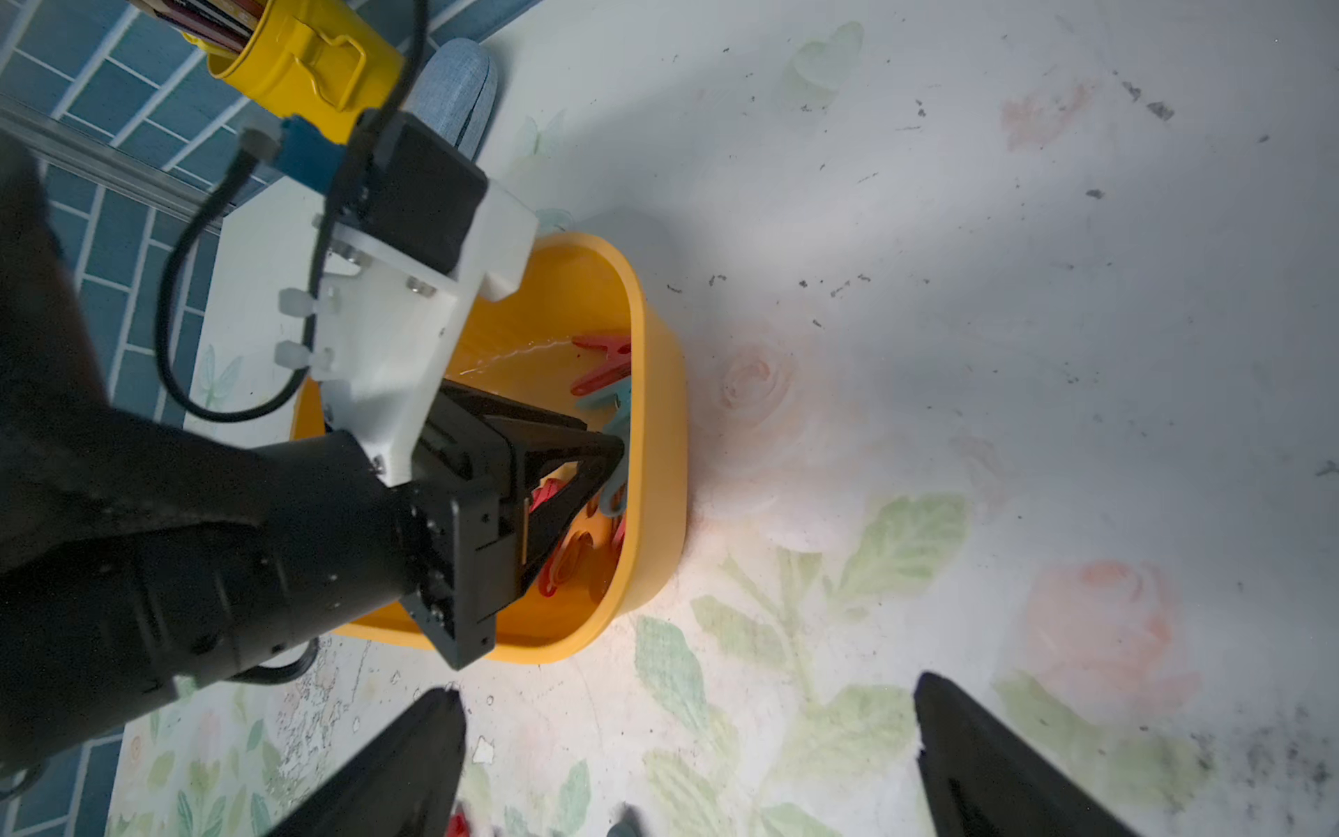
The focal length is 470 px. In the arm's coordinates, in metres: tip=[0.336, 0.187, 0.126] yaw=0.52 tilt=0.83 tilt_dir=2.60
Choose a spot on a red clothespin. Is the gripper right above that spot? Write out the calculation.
Red clothespin: at (616, 344)
Going straight down, the gripper lands at: (809, 628)
Offset right in the image ≈ -0.094 m
Offset up in the image ≈ 0.131 m
Image right, in the arm's axes = (cos(yaw), sin(yaw)) = (cos(0.52), sin(0.52)) = (0.868, 0.497)
Image up, in the arm's axes = (-sin(yaw), cos(yaw)) = (-0.497, 0.868)
Move = offset right · image right + offset up · image up = -0.094 · (0.868, 0.497) + 0.131 · (-0.497, 0.868) = (-0.147, 0.067) m
Goal = tip + move = (0.336, 0.187) + (-0.147, 0.067) = (0.189, 0.254) m
Length of the move = √((-0.147)² + 0.067²) = 0.162 m
Lined up (within 0.02 m)? 0.162 ≥ 0.02, so no
